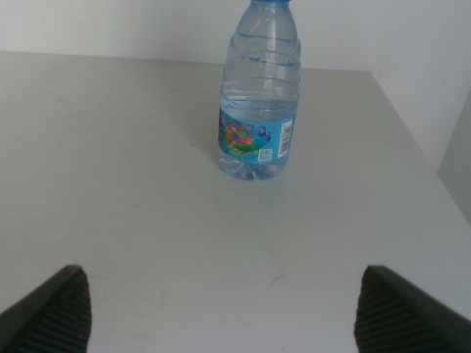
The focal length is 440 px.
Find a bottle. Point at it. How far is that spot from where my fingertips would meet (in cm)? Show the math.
Where the fingertips would meet: pixel (227, 294), depth ≈ 11.9 cm
Bottle: pixel (263, 64), depth ≈ 33.5 cm
Forward = object depth − fingertip depth = 33.5 − 11.9 = 21.6 cm
Right of the fingertips ≈ 3.9 cm
Down from the fingertips ≈ -11.6 cm
Total distance = √(forward² + right² + down²) = √(21.6² + 3.9² + (-11.6)²) = 24.8 cm
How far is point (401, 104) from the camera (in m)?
0.630
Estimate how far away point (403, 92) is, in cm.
61.9
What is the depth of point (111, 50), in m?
0.618
